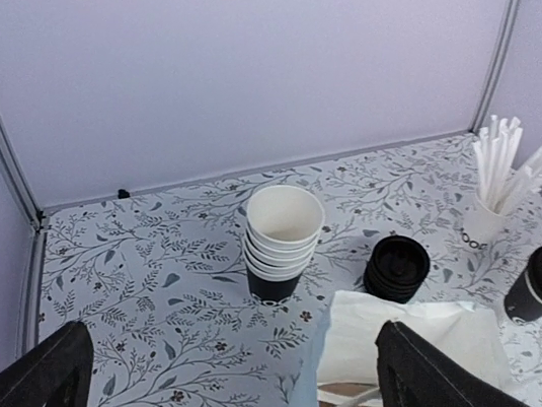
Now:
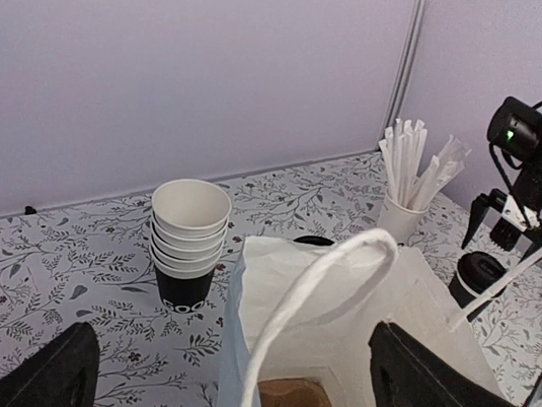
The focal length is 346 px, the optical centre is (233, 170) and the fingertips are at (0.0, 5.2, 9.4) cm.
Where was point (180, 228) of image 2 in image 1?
[273, 242]
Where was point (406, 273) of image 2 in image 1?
[475, 332]
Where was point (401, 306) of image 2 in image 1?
[467, 354]
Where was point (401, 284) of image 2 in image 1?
[469, 341]
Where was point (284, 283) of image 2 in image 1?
[365, 325]
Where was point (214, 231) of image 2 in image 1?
[305, 244]
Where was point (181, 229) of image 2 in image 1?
[274, 242]
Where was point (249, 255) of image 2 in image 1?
[338, 302]
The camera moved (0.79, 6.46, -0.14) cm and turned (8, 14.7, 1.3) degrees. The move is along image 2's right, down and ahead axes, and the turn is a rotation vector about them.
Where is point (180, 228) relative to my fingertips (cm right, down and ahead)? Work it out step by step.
Same point in image 1: (273, 242)
Lens distortion: small
Corrected for the turn = (273, 242) rotated by (-8, -14.7, -1.3) degrees = (186, 295)
Disparity in y = 295 - 228 = 67 px
Pixels from centre = 295 - 170 = 125 px
Depth = (focal length · move down - pixels from centre · move ahead) / disparity = (346 · 6.46 - 125 · (-0.14)) / 67 = (2235.16 - (-17.5)) / 67 = 2252.66 / 67 = 33.6 cm
Right of the camera = (x - centre x) · depth / focal length = (180 - 233) · 33.6 / 346 = -5.1 cm
Down from the camera = (y - centre y) · depth / focal length = (228 - 170) · 33.6 / 346 = 5.6 cm
From the fingertips = (right, down, depth) - fingertips = (-5.1, 5.6, 33.6) - (0.0, 5.2, 9.4) = (-5.1, 0.4, 24.2) cm
Would the fingertips close on that exact spot? no
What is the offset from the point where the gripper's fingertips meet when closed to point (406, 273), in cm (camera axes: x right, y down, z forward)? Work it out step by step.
Same point in image 1: (475, 332)
Lens distortion: too large to triangulate
Depth by eye ≈ 20.1 cm
Right of the camera ≈ 11.4 cm
Down from the camera ≈ 6.7 cm
From the fingertips = (right, down, depth) - fingertips = (11.4, 6.7, 20.1) - (0.0, 5.2, 9.4) = (11.4, 1.5, 10.7) cm
Would the fingertips close on that exact spot? no
